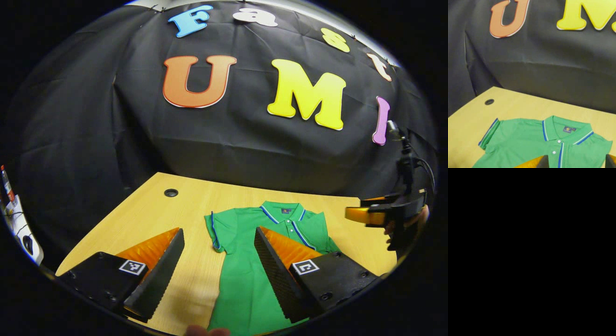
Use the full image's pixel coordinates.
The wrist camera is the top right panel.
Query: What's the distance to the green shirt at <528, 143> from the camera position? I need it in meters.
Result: 0.334 meters
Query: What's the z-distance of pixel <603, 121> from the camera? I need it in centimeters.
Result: 38.3 centimeters
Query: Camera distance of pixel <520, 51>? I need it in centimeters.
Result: 55.9 centimeters
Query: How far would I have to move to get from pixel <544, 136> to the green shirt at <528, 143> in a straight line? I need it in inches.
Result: 2.2 inches
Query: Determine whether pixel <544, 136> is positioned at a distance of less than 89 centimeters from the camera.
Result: Yes
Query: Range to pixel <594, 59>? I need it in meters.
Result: 0.388 meters
